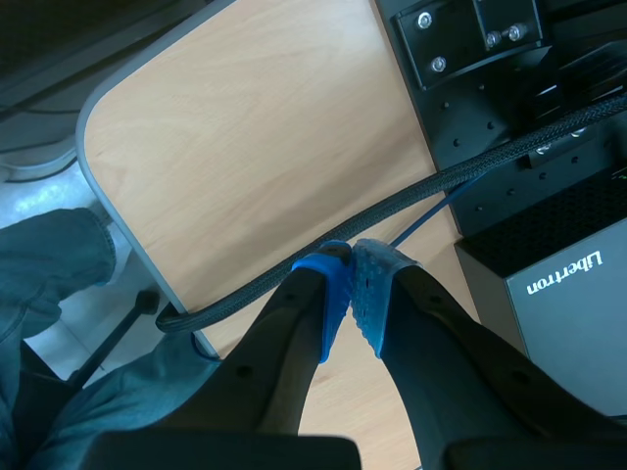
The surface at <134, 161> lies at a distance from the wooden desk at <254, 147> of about 9 centimetres.
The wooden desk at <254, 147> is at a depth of 29 centimetres.
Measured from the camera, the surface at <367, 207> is 31 centimetres away.
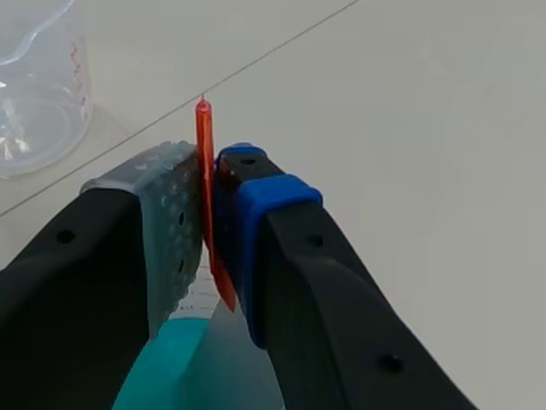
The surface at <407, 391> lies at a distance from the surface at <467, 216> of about 27 centimetres.
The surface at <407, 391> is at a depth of 6 centimetres.
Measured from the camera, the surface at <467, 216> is 32 centimetres away.
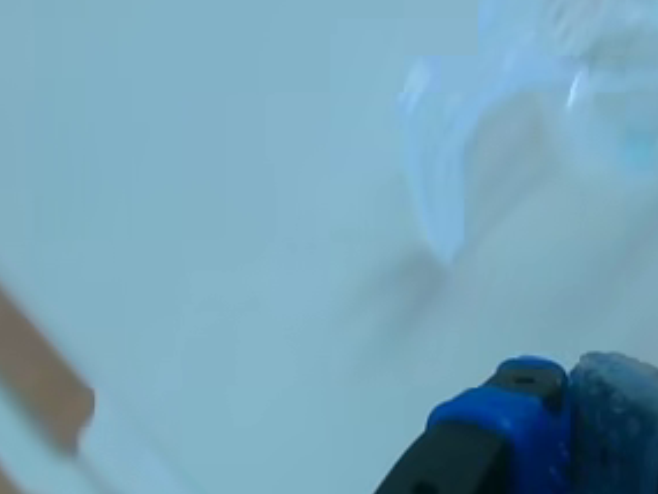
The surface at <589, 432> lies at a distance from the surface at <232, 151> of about 29 centimetres.
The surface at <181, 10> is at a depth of 42 centimetres.
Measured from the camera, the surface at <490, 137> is 35 centimetres away.
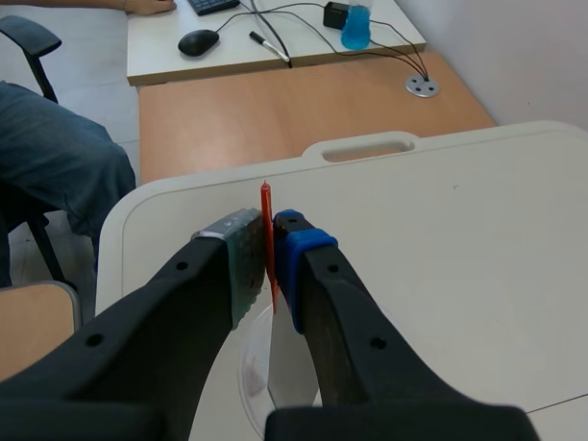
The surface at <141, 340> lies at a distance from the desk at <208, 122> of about 71 centimetres.
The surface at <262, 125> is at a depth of 73 centimetres.
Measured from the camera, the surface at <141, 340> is 7 centimetres away.
